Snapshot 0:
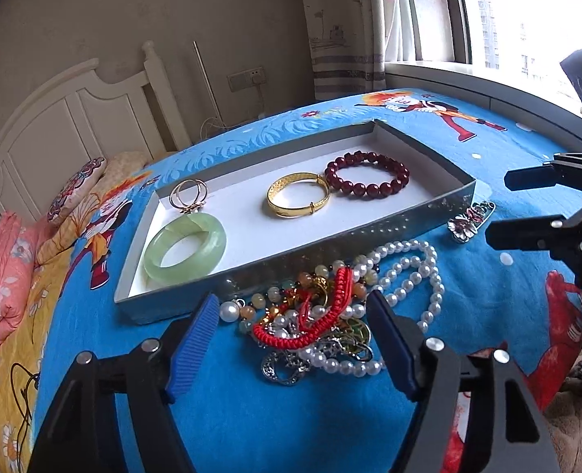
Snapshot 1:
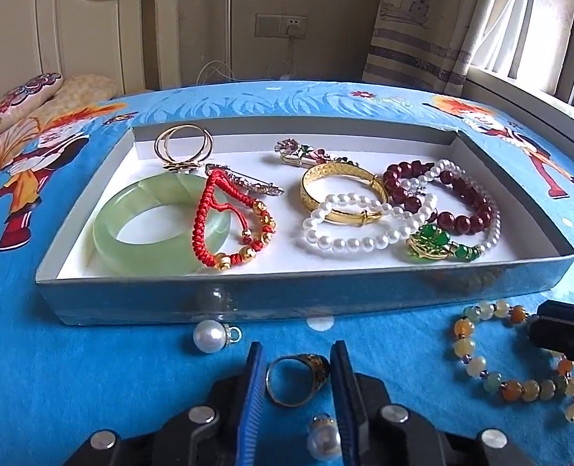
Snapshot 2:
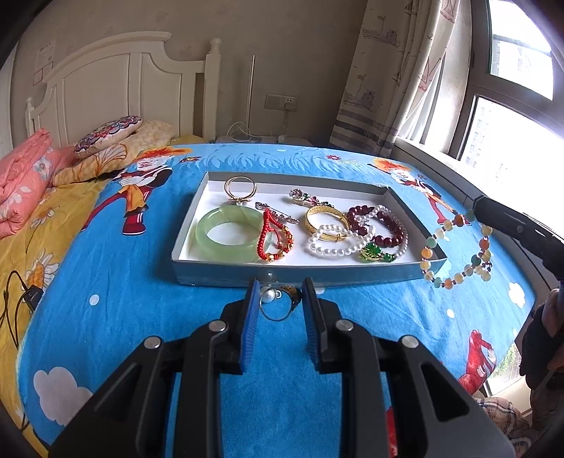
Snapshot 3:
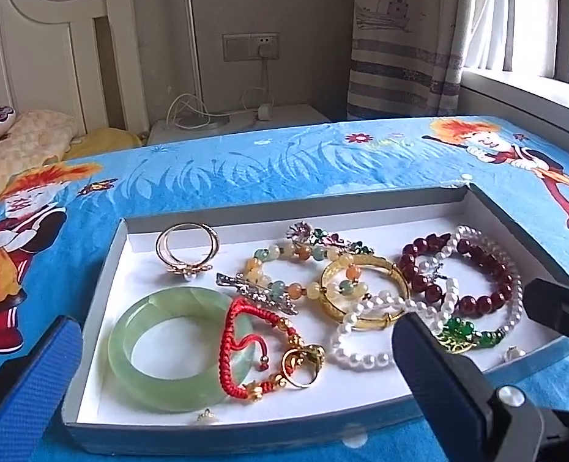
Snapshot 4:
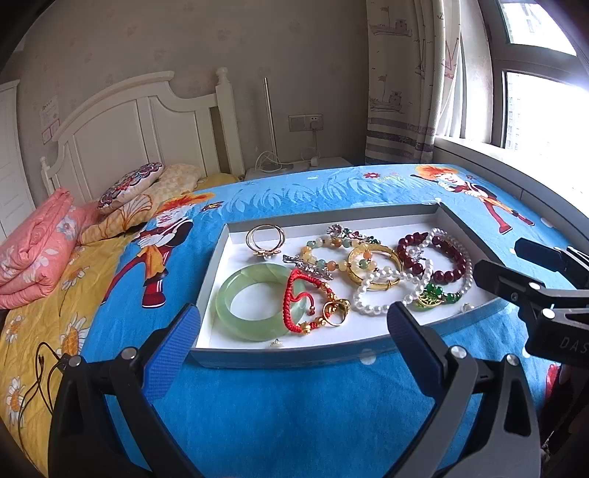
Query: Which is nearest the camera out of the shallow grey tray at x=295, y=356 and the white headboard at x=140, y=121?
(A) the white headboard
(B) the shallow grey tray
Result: (B) the shallow grey tray
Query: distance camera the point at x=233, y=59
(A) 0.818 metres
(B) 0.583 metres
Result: (A) 0.818 metres
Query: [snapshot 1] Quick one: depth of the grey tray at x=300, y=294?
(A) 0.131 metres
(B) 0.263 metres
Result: (A) 0.131 metres
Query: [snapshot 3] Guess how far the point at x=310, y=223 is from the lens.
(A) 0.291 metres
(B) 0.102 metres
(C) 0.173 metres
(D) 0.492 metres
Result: (A) 0.291 metres
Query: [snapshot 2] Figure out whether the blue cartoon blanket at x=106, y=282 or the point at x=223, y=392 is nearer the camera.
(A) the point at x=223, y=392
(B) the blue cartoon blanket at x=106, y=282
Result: (A) the point at x=223, y=392
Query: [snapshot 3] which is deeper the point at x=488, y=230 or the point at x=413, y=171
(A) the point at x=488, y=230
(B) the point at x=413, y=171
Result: (B) the point at x=413, y=171
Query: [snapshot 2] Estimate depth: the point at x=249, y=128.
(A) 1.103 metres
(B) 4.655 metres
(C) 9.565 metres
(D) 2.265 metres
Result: (A) 1.103 metres
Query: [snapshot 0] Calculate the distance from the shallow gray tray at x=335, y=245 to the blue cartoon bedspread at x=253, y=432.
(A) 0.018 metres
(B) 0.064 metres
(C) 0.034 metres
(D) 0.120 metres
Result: (D) 0.120 metres
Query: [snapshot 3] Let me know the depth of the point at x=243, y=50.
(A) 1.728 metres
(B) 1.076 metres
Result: (B) 1.076 metres
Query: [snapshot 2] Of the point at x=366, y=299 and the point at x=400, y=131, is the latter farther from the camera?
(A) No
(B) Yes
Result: (B) Yes
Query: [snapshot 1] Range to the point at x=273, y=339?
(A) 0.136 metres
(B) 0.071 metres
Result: (A) 0.136 metres
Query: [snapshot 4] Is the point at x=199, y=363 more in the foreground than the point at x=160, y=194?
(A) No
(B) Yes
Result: (B) Yes
